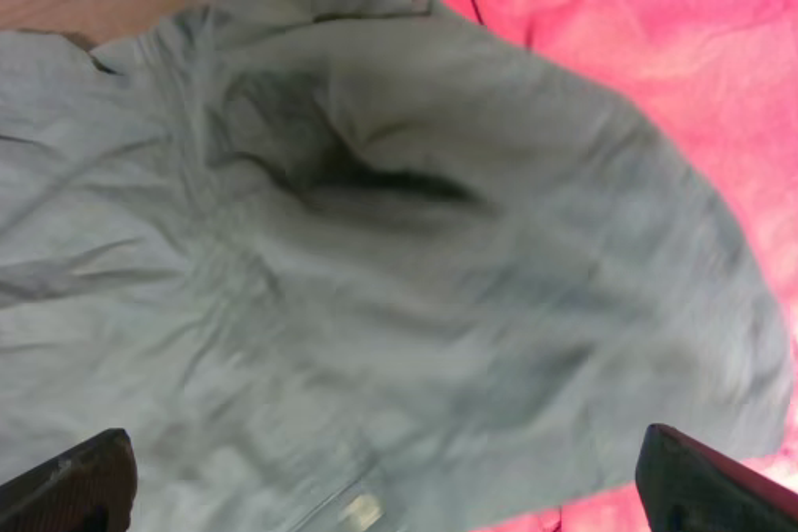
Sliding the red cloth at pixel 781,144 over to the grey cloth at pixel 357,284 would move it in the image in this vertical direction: down.
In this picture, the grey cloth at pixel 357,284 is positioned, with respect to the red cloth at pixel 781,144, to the left.
